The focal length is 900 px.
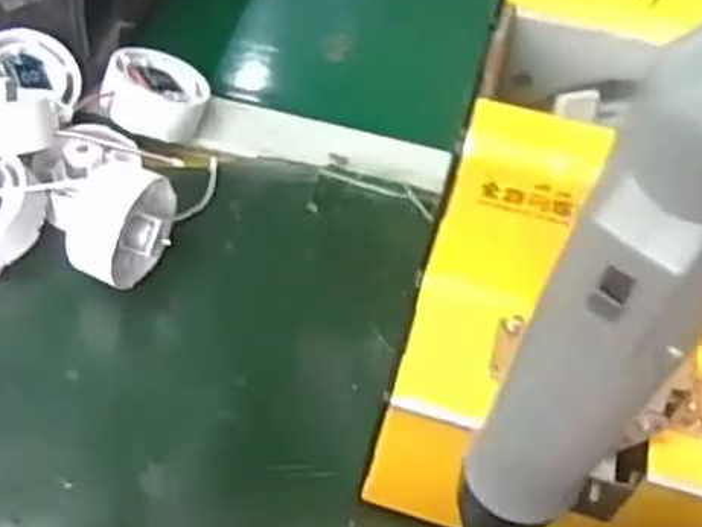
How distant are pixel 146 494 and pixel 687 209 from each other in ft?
0.836

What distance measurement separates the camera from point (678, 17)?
1.127ft

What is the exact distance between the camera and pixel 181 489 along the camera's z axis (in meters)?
0.347

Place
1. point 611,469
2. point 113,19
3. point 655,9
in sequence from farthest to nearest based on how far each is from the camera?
point 113,19
point 655,9
point 611,469

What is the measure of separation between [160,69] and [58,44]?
0.056 meters

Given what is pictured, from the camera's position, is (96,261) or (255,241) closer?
(96,261)

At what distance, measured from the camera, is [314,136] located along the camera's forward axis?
505 millimetres

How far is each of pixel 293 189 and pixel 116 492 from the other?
188 millimetres

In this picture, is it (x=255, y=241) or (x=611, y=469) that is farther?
(x=255, y=241)

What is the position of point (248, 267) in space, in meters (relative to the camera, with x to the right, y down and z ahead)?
(-0.050, 0.002, 0.430)

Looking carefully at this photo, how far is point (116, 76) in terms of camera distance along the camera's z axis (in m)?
0.459

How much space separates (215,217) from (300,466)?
149 millimetres

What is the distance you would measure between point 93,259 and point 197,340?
0.059 m

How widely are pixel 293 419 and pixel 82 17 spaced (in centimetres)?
24.4

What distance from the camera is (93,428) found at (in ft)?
1.196

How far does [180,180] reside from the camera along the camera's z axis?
45.1 cm

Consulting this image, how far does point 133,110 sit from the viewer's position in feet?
1.508

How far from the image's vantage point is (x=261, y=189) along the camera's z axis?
466 mm

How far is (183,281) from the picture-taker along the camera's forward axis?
0.423 meters

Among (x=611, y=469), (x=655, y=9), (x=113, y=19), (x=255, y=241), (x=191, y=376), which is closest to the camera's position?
(x=611, y=469)

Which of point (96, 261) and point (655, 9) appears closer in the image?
point (655, 9)

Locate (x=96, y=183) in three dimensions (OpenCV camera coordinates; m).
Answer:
(-0.114, -0.035, 0.390)

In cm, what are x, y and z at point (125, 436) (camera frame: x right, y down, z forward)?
(-9.4, 7.2, 36.2)
